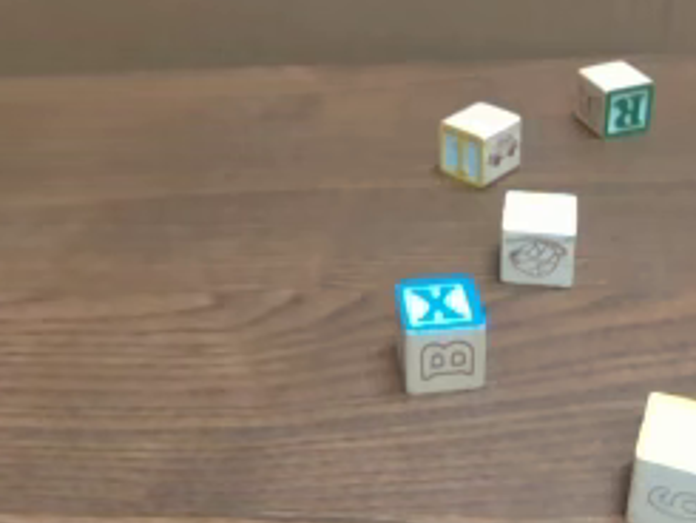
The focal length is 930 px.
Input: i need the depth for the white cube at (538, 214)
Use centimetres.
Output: I'd estimate 38.7 centimetres.
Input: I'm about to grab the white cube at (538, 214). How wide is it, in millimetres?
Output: Approximately 30 millimetres.
